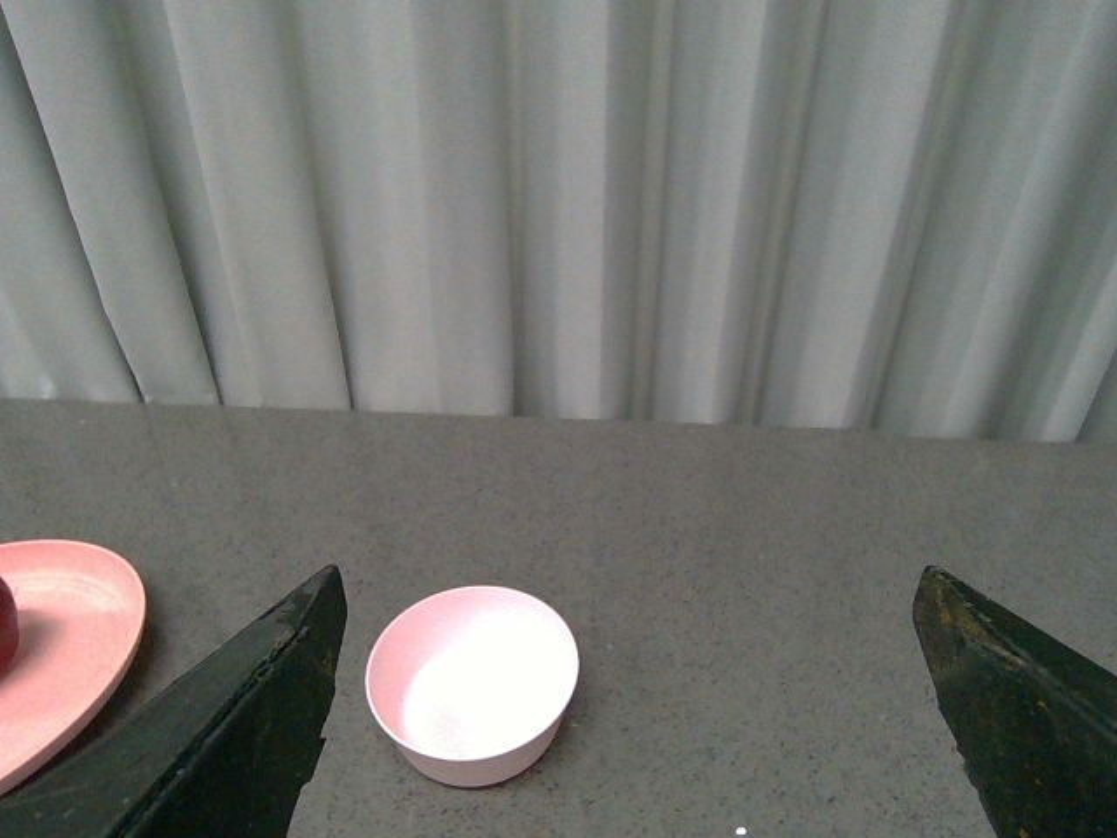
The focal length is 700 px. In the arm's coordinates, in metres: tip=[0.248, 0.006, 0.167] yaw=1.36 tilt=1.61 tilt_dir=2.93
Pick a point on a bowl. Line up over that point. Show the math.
Bowl: at (472, 676)
Going straight down, the gripper lands: below the image
Gap right in the image ~ -0.069 m
Gap up in the image ~ 0.237 m
Image right, in the arm's axes = (cos(yaw), sin(yaw)) = (cos(1.36), sin(1.36)) = (0.209, 0.978)
Image up, in the arm's axes = (-sin(yaw), cos(yaw)) = (-0.978, 0.209)
Move = gap right * image right + gap up * image up = -0.069 * (0.209, 0.978) + 0.237 * (-0.978, 0.209) = (-0.246, -0.018) m
Target = tip + move = (0.248, 0.006) + (-0.246, -0.018) = (0.002, -0.012) m
Distance to move = sqrt((-0.246)**2 + (-0.018)**2) = 0.247 m
Lined up already (within 0.02 m)? 0.247 >= 0.02, so no
